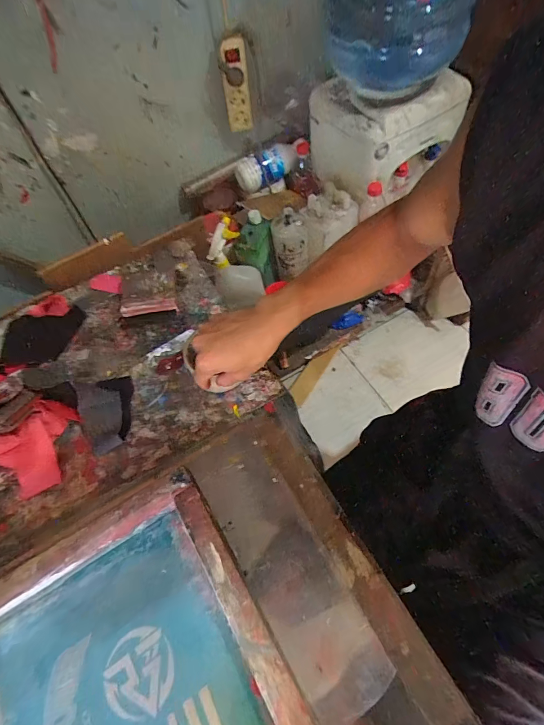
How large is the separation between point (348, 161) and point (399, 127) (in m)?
0.110

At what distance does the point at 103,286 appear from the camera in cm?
64.1

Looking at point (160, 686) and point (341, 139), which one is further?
point (341, 139)

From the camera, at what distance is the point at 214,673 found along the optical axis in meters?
0.372

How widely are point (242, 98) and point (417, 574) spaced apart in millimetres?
955

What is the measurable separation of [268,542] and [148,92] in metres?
0.837

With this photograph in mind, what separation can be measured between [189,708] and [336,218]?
0.831m

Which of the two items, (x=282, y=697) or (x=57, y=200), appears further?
(x=57, y=200)

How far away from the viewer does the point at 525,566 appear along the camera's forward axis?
0.393 m

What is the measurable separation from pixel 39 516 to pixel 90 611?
140 mm

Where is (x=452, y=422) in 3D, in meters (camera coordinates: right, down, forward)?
(0.242, 0.080, 0.483)

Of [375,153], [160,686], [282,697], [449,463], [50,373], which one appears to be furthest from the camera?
[375,153]

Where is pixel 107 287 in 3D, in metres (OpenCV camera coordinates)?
(-0.291, -0.133, 0.639)

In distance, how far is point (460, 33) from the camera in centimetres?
64.2

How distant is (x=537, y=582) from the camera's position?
389 mm

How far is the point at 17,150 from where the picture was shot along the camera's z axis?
0.689 meters

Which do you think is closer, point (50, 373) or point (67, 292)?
point (50, 373)

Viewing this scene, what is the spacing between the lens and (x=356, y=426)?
41.76 inches

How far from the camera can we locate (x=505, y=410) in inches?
11.88

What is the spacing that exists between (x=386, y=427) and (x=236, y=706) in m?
0.365

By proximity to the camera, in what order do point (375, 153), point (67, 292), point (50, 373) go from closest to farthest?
point (50, 373) < point (67, 292) < point (375, 153)

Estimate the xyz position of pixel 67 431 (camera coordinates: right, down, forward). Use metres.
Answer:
(-0.286, 0.096, 0.505)

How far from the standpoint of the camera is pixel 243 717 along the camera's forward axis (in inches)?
13.76
